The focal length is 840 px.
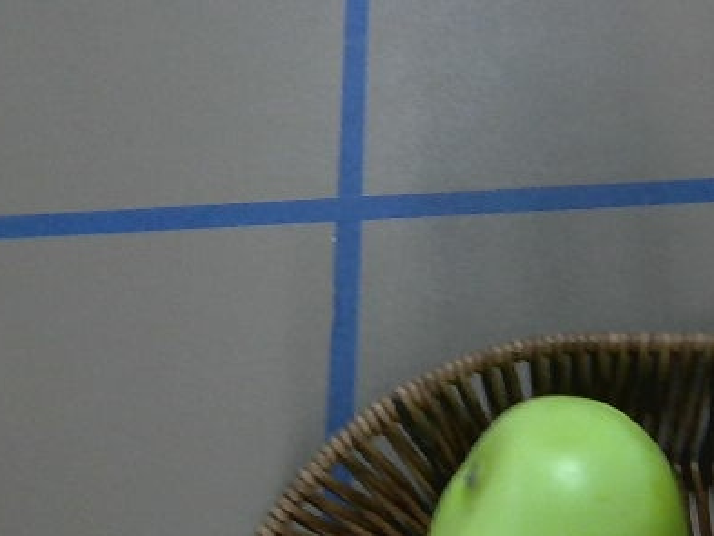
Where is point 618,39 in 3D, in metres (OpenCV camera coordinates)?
(0.108, -0.095, 0.337)

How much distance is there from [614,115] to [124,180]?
199 millimetres

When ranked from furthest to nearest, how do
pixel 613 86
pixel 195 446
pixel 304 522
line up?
1. pixel 613 86
2. pixel 195 446
3. pixel 304 522

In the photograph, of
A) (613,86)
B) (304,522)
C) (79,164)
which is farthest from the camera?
(79,164)

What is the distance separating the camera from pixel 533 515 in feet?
0.681

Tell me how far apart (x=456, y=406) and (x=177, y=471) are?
0.345ft

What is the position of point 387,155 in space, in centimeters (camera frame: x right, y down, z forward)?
(1.2, -4.5, 33.4)

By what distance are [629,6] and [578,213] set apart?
98mm

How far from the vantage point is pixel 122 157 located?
0.353 metres

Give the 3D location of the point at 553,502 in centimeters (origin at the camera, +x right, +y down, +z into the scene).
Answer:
(4.9, 5.9, 20.7)

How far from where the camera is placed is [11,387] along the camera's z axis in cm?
32.5

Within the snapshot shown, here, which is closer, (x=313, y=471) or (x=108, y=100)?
(x=313, y=471)

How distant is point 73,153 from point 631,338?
23.6 centimetres

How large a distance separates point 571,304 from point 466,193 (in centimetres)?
6.0

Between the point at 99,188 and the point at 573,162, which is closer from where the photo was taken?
the point at 573,162

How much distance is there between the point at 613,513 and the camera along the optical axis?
20.5 centimetres

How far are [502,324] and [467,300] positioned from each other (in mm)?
16

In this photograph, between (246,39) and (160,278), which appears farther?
(246,39)

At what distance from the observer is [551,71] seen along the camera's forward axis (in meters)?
0.336

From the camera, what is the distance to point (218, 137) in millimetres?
349

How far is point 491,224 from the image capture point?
31.8 centimetres

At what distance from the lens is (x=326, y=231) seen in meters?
0.327

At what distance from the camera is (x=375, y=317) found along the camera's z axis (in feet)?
1.023
